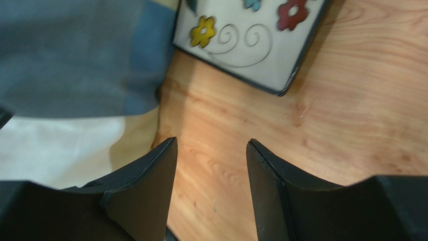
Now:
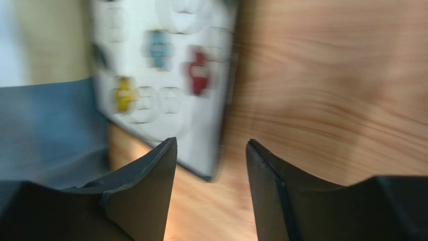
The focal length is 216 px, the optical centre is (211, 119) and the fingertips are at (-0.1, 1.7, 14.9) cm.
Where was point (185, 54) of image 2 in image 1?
out of view
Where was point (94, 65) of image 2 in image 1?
[184, 3]
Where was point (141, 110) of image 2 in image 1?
[218, 44]
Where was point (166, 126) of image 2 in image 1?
[243, 56]
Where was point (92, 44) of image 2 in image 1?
out of view
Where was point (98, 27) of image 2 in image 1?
out of view
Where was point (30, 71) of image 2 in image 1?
out of view
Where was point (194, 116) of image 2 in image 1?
[276, 47]
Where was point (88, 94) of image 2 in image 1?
[172, 26]
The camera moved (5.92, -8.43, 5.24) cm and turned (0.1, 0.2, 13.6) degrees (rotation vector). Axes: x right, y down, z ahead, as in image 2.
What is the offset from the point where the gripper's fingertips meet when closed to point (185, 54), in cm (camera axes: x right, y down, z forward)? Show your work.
Same point in image 1: out of view, so can't triangulate
Depth by eye ≈ 16.1 cm
Right of the camera = (x - centre x) * depth / focal length = (185 - 211) * 16.1 / 216 = -1.9 cm
Down from the camera = (y - centre y) * depth / focal length = (54 - 119) * 16.1 / 216 = -4.8 cm
Offset = (right, down, depth) - fingertips = (-1.9, -4.8, 16.1) - (-0.1, 1.7, 14.9) = (-1.8, -6.5, 1.2) cm
Between the fingers? no
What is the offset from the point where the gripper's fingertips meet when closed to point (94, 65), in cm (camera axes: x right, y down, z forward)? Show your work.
Same point in image 1: (184, 3)
Lens distortion: small
With the camera's turn undone = (184, 3) rotated by (-0.1, -0.2, -13.6) degrees = (157, 13)
Disparity in x = 157 - 94 = 63 px
Pixels from centre = 157 - 211 = -54 px
Depth = (focal length * move right - pixels from centre * move ahead) / disparity = (216 * 5.92 - (-54) * 5.24) / 63 = (1278.72 - (-282.96)) / 63 = 1561.68 / 63 = 24.8 cm
Right of the camera = (x - centre x) * depth / focal length = (94 - 211) * 24.8 / 216 = -13.4 cm
Down from the camera = (y - centre y) * depth / focal length = (65 - 119) * 24.8 / 216 = -6.2 cm
Offset = (right, down, depth) - fingertips = (-13.4, -6.2, 24.8) - (-0.1, 1.7, 14.9) = (-13.3, -7.9, 9.9) cm
Between the fingers? no
